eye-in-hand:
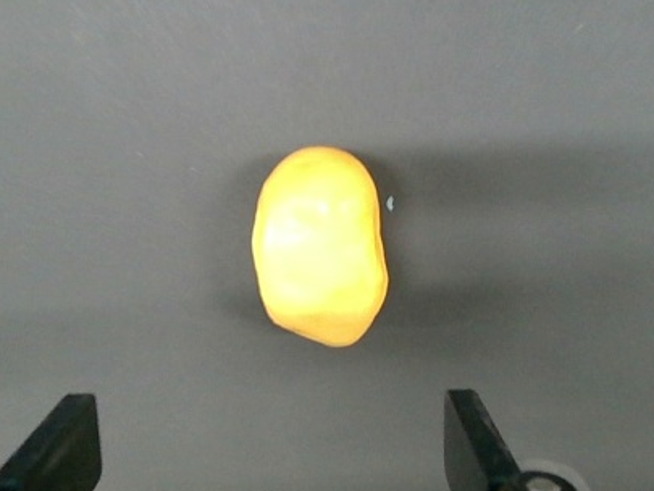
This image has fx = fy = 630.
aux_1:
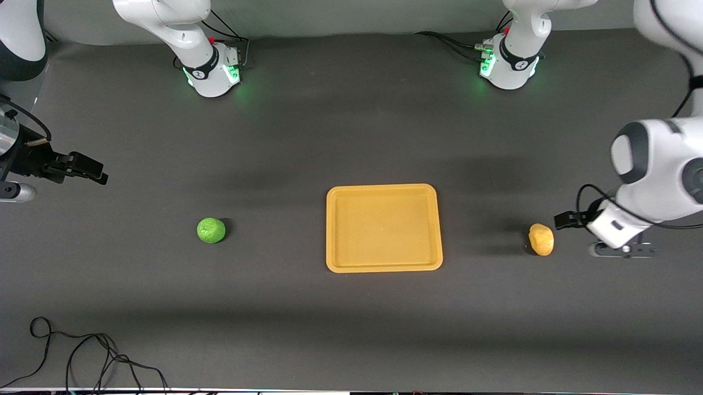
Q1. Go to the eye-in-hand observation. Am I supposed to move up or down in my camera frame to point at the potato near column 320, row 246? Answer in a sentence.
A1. In the wrist camera frame, the gripper points at the potato near column 320, row 246 by going up.

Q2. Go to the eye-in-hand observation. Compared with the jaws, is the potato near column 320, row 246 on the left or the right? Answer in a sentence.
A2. Compared with the jaws, the potato near column 320, row 246 is off to the right.

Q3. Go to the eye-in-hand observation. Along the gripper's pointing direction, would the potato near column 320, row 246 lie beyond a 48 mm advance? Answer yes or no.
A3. Yes

